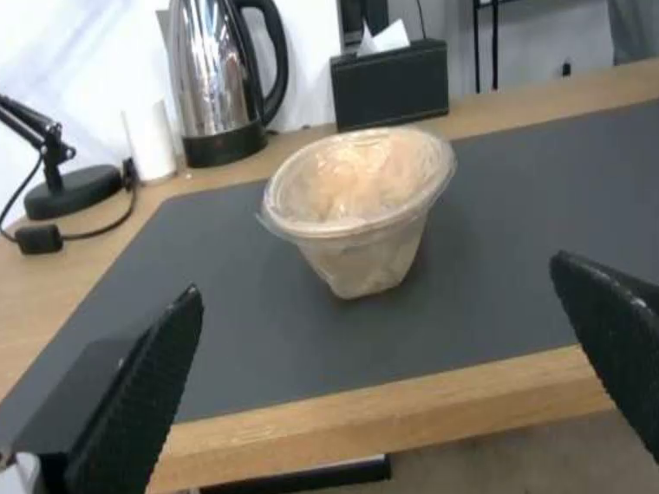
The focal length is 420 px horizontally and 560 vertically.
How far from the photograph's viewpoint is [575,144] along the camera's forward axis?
50.4 centimetres

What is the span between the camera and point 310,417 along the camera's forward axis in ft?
0.75

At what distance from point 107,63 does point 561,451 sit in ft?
4.08

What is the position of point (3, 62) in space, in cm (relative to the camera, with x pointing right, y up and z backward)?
(-60.4, 25.6, -77.2)

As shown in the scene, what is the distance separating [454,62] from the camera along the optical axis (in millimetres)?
2486

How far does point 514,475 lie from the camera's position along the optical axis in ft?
3.41

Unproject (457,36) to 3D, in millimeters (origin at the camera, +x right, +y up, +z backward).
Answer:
(741, 917, -2394)

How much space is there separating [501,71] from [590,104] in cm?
197.8

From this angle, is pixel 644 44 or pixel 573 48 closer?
pixel 644 44

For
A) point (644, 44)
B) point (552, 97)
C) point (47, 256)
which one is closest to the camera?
point (47, 256)

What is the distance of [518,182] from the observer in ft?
1.45

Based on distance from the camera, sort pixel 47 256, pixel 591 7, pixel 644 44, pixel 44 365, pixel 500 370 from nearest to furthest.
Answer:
pixel 500 370
pixel 44 365
pixel 47 256
pixel 644 44
pixel 591 7

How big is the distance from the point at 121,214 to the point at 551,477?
1053 millimetres

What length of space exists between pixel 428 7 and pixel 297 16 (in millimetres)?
1917

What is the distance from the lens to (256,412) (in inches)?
9.38

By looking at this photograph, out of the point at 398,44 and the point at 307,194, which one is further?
the point at 398,44

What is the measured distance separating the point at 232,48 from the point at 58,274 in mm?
370

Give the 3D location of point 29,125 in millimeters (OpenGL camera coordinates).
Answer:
(-448, 136, -623)

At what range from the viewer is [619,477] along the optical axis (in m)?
0.99

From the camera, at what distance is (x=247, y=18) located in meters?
0.76

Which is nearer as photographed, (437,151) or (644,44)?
(437,151)

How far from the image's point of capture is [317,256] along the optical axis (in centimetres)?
28.5

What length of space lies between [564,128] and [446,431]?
0.47m
